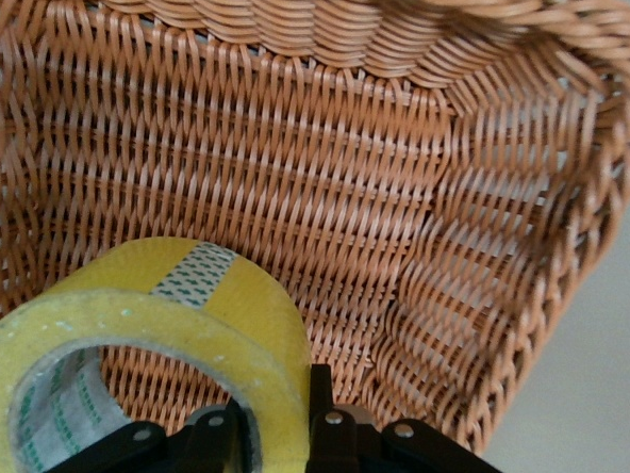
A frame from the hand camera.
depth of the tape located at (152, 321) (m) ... 0.106
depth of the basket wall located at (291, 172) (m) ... 0.178
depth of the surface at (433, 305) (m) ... 0.181
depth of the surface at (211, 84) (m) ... 0.166
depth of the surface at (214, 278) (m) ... 0.129
